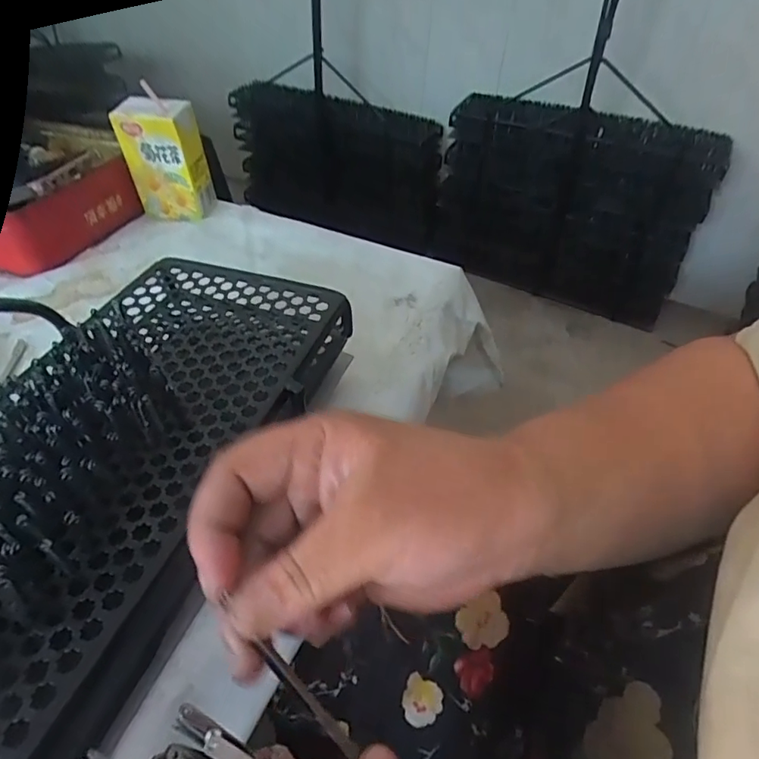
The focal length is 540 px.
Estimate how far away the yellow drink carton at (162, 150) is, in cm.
53.0
